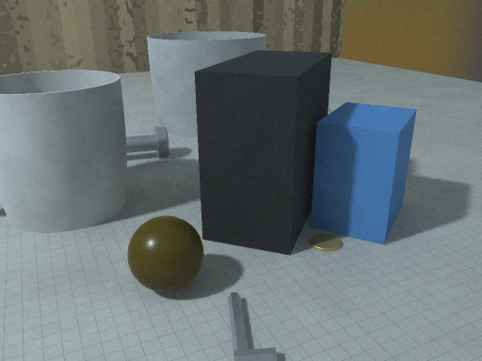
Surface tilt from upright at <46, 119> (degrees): 1
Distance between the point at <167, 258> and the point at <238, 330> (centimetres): 4.8
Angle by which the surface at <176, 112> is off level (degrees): 84
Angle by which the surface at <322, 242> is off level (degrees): 0
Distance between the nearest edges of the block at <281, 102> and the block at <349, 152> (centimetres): 0.5
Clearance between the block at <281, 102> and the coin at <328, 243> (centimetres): 0.8
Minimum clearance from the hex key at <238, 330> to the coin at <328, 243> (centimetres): 6.8
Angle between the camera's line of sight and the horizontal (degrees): 23
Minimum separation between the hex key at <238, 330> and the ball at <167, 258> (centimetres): 2.0
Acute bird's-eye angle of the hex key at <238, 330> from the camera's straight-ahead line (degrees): 5
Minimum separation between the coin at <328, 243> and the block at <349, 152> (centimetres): 0.5
